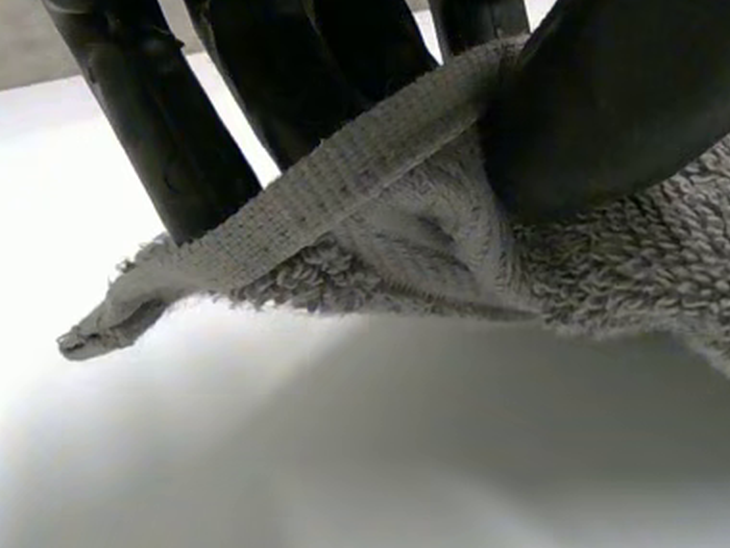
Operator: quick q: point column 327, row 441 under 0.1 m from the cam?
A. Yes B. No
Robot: B. No
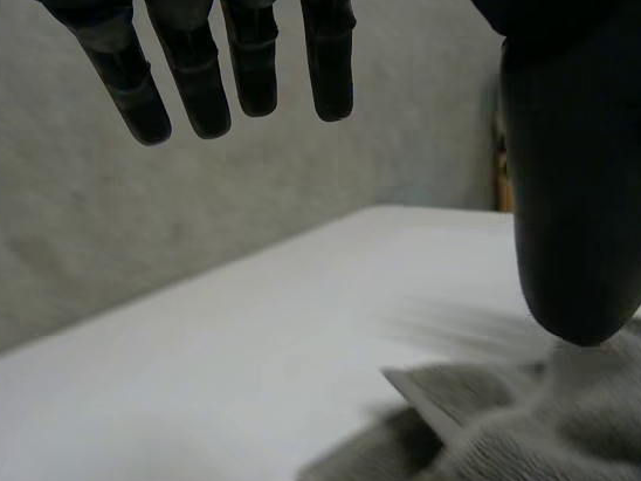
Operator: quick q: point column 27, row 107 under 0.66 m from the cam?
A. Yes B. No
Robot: A. Yes
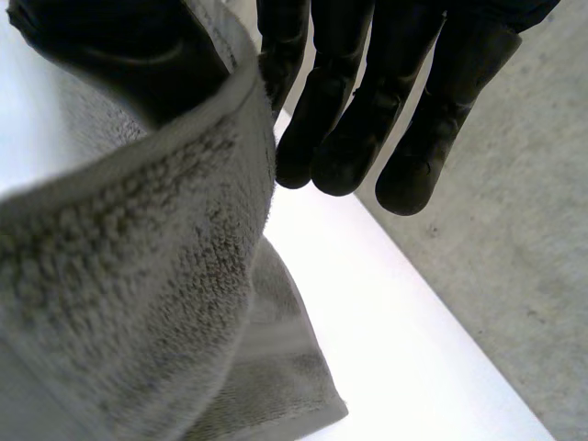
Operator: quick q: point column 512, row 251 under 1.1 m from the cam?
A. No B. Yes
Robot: B. Yes
